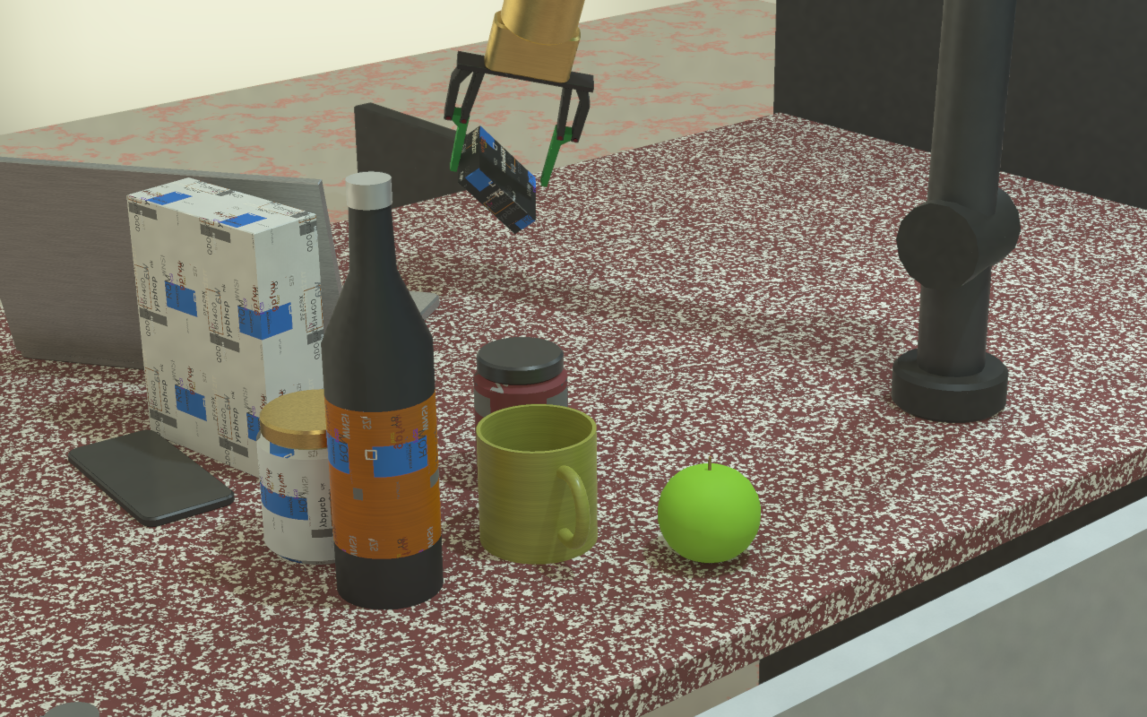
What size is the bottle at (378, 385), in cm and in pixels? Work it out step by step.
Real size ≈ 30.7 cm
Opposite edges: (369, 172), (389, 609)
Apparent size = √((389 − 369)² + (609 − 172)²) = 437 px
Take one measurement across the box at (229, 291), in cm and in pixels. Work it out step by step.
Real size ≈ 23.0 cm
Opposite edges: (219, 186), (248, 472)
Apparent size = √((248 − 219)² + (472 − 186)²) = 287 px
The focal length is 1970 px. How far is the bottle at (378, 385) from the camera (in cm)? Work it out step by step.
Distance = focal length × real size / apparent size = 1970 × 30.7 / 437 = 138.4 cm
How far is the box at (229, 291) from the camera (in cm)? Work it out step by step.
Distance = focal length × real size / apparent size = 1970 × 23.0 / 287 = 157.9 cm
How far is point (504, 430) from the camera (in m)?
1.474
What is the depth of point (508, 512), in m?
1.420
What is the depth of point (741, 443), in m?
1.622
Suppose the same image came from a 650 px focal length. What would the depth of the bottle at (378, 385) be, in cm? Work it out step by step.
Distance = focal length × real size / apparent size = 650 × 30.7 / 437 = 45.7 cm
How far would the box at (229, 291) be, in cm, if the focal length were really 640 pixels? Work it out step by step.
Distance = focal length × real size / apparent size = 640 × 23.0 / 287 = 51.3 cm
